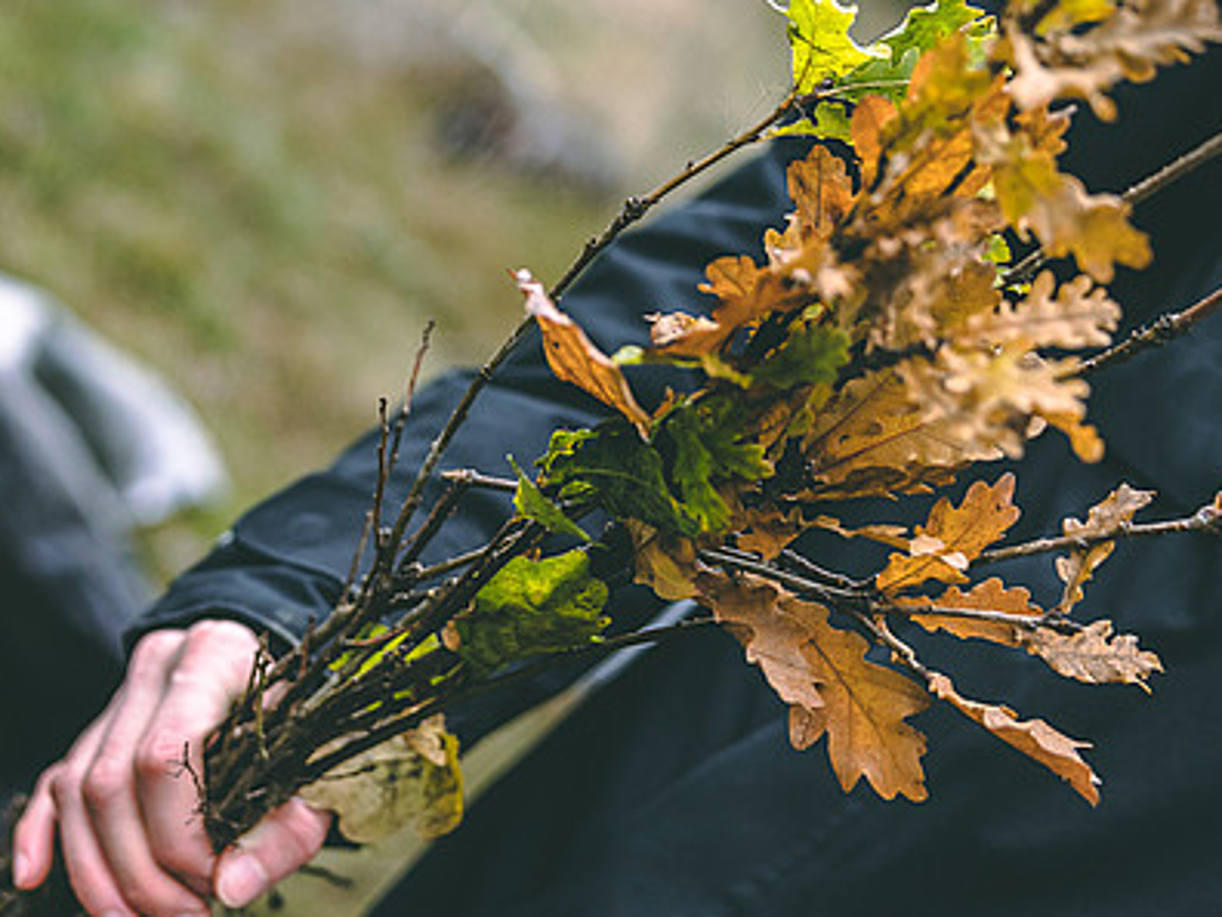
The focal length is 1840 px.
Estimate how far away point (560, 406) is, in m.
0.873
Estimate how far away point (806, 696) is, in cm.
61.3
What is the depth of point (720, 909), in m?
0.860
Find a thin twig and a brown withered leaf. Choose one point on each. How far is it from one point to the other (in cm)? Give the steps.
Thin twig: pixel (575, 276), depth ≈ 68.0 cm
Brown withered leaf: pixel (828, 686), depth ≈ 63.0 cm
Offset in the image plane ≈ 16.9 cm
Depth offset = 68.0 - 63.0 = 5.0 cm
Distance = √(offset in the image plane² + depth offset²) = √(16.9² + 5.0²) = 17.6 cm
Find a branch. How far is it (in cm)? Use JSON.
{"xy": [1183, 165], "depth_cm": 56.8}
